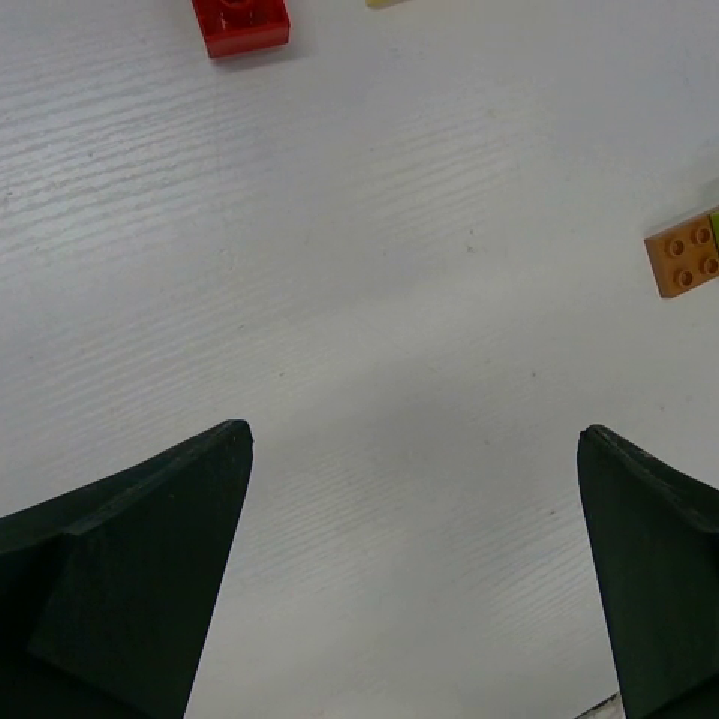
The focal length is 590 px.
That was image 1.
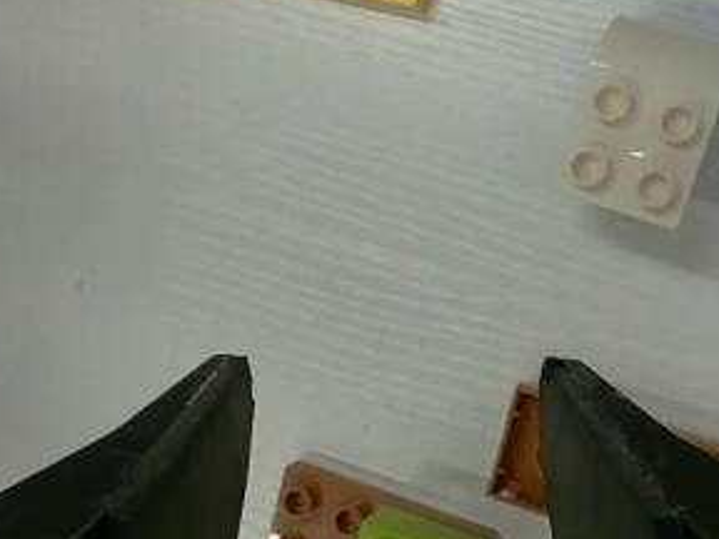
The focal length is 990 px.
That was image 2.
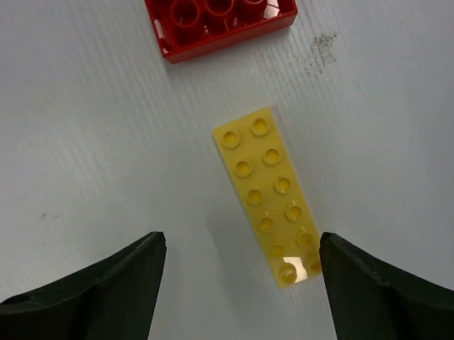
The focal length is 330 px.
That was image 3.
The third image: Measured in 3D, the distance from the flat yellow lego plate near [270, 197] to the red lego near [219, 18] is 8.8 cm.
